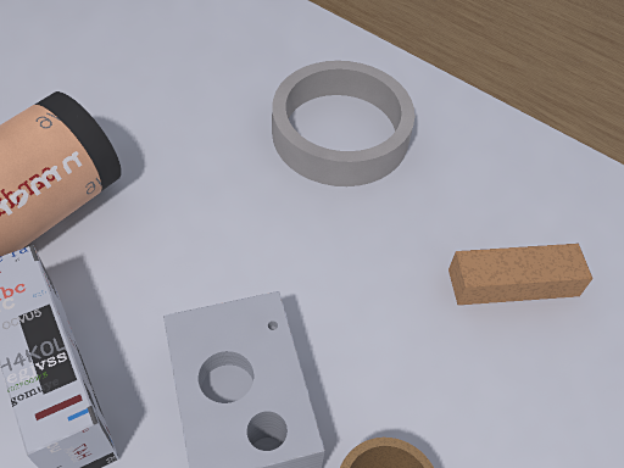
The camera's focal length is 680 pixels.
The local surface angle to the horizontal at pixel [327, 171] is 90 degrees.
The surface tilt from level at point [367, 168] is 90 degrees.
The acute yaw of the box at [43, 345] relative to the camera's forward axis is 32 degrees.
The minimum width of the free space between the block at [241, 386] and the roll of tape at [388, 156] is 10 centimeters.
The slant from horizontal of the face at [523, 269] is 0 degrees.
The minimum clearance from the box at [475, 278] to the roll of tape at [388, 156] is 8 centimeters.
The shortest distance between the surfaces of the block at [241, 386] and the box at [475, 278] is 10 centimeters.
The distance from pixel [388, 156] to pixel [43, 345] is 23 centimeters.
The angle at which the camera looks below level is 54 degrees.
